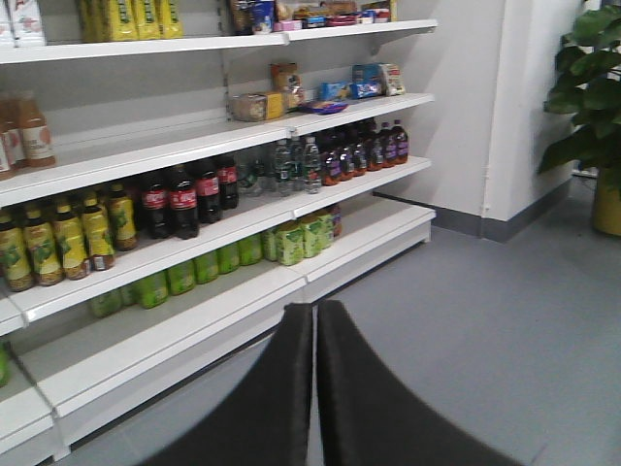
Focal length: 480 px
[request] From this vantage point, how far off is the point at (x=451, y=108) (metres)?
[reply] Roughly 2.41 m.
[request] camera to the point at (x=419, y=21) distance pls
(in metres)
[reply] About 2.08 m from the camera.
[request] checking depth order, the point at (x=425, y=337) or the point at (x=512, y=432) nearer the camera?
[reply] The point at (x=512, y=432) is closer to the camera.
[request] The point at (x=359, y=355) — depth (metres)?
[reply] The depth is 0.09 m.
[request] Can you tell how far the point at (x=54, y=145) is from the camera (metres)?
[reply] It's roughly 1.34 m from the lens.
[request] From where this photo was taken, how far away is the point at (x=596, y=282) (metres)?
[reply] I'd estimate 2.02 m.
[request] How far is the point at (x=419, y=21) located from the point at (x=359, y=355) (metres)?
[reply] My estimate is 2.22 m.
